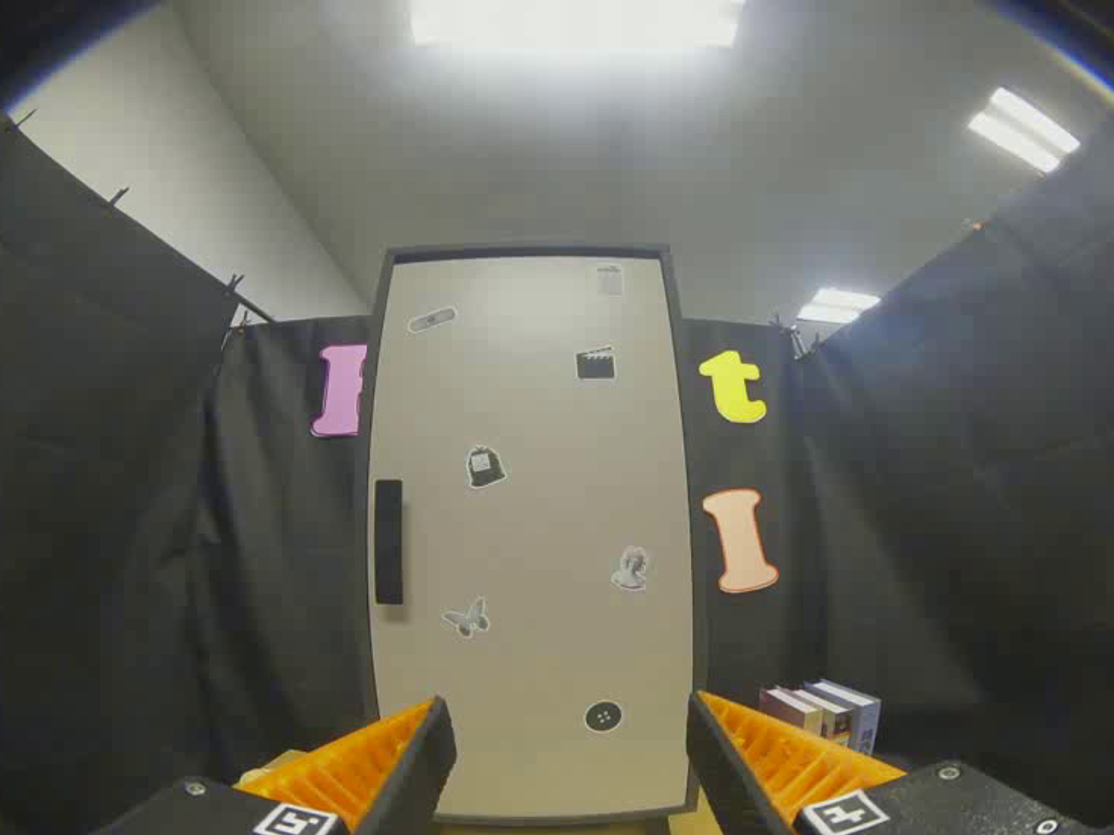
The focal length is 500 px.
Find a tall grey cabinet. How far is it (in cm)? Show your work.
Pixel: (531, 534)
Edge pixels: (370, 554), (688, 539)
Apparent size = √((688 - 370)² + (554 - 539)²) = 318 px
Actual size ≈ 32.5 cm
Distance from the camera = focal length × actual size / apparent size = 500 × 32.5 / 318 = 51.1 cm
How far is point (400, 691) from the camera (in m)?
0.454
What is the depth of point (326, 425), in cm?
106.9
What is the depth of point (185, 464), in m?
1.012
